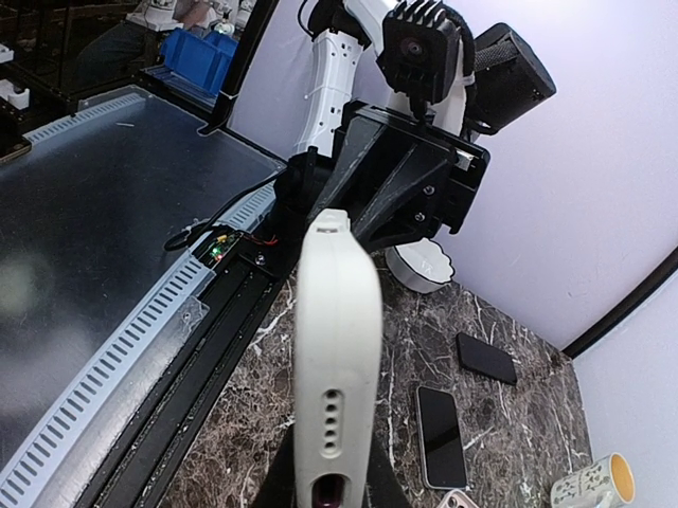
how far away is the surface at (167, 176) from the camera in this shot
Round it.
Its depth is about 0.53 metres.
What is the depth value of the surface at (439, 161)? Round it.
0.19 metres from the camera.
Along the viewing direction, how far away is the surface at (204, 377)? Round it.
0.34 metres from the camera.
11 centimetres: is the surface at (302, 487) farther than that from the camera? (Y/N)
N.
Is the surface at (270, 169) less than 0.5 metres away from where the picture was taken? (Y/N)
N.
